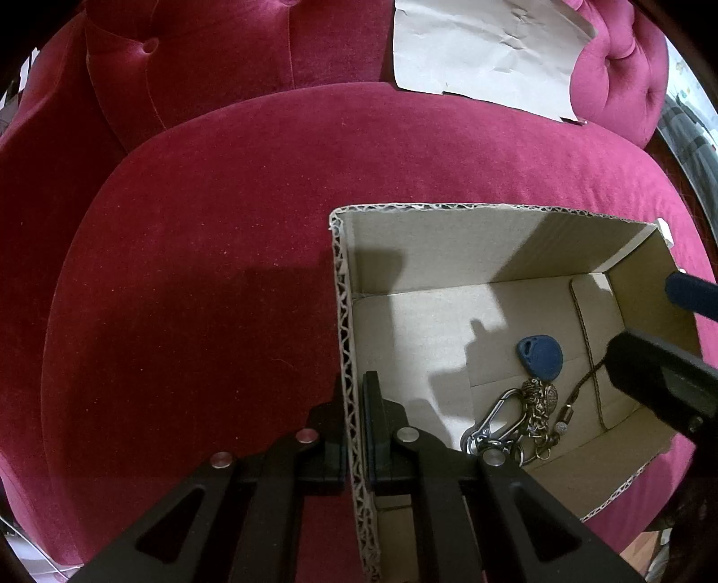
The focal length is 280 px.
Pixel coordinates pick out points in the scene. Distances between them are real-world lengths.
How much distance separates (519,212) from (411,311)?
73mm

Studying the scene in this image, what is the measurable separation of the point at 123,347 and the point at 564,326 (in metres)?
0.281

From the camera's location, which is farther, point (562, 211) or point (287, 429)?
point (287, 429)

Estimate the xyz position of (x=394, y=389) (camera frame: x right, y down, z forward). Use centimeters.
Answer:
(1.9, 3.8, 12.7)

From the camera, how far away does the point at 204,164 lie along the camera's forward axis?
0.190m

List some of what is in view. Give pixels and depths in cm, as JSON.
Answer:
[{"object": "fob", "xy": [541, 355], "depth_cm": 12.6}, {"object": "keychain", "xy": [515, 422], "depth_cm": 11.7}]

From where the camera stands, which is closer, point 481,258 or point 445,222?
point 445,222

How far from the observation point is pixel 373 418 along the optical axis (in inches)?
3.26

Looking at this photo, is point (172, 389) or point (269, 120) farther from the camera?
point (269, 120)

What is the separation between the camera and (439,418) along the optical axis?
0.122 metres

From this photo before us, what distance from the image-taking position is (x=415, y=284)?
0.448 feet

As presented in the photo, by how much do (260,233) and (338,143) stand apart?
0.101 metres

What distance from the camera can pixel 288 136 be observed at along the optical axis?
19.7 centimetres

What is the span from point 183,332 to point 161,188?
0.148 m

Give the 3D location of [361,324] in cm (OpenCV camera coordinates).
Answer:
(0.4, 0.7, 13.8)

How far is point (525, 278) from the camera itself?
0.143 meters

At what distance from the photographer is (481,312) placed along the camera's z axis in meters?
0.139

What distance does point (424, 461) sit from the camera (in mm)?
67
